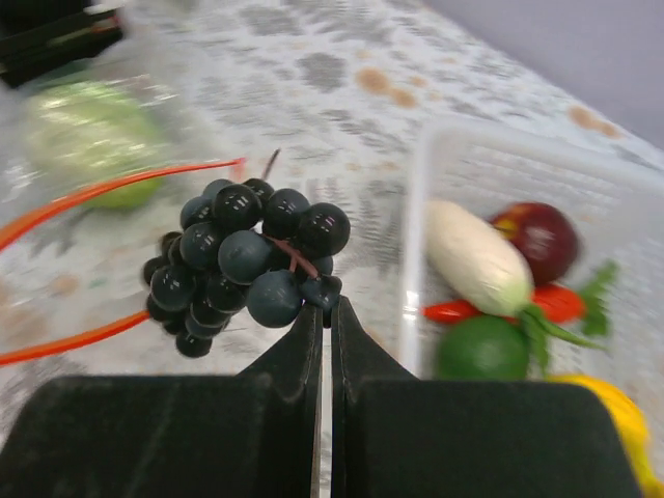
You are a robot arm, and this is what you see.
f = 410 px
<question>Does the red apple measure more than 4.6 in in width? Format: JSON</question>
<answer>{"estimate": false}</answer>
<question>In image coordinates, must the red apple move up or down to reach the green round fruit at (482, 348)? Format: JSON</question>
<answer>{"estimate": "down"}</answer>
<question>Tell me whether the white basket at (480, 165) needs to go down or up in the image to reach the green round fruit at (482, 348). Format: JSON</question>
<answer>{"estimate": "down"}</answer>
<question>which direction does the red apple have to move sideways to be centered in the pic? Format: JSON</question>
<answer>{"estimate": "left"}</answer>
